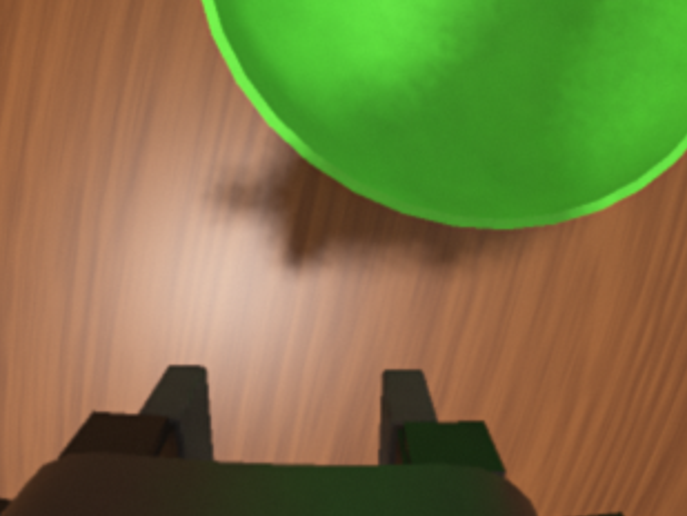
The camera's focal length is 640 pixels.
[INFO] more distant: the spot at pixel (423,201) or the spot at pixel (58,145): The spot at pixel (58,145).
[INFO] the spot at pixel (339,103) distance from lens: 21 centimeters.
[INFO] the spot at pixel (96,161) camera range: 23 centimeters.
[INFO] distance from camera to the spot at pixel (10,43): 22 centimeters.
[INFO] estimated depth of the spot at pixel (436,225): 24 centimeters.
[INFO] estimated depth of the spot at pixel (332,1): 21 centimeters.
